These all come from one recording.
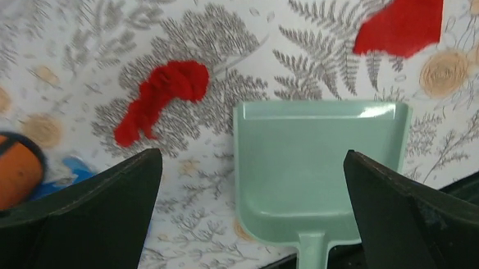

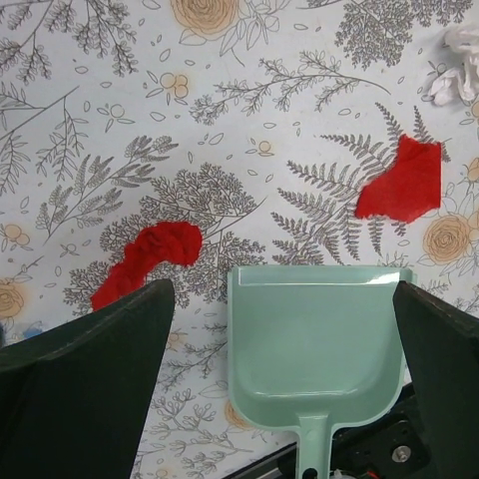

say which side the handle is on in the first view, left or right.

right

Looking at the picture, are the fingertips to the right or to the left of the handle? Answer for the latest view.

left

